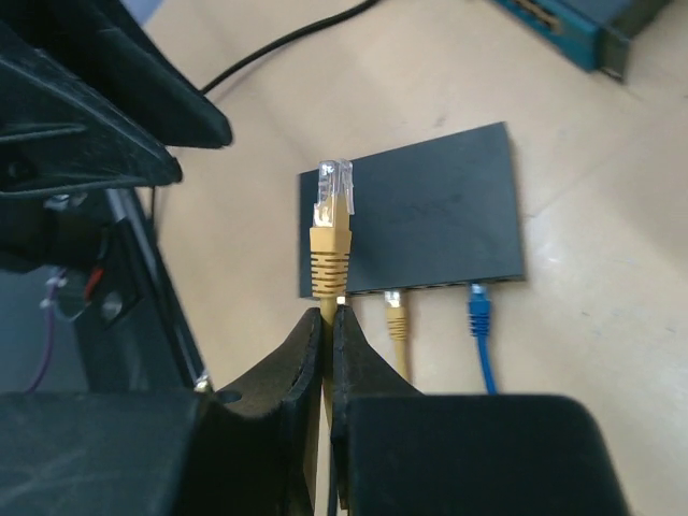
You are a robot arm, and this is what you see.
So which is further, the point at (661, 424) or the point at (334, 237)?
point at (661, 424)
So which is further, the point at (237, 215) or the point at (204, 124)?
point at (237, 215)
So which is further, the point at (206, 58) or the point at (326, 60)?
point at (206, 58)
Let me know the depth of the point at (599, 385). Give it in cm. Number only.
23.4
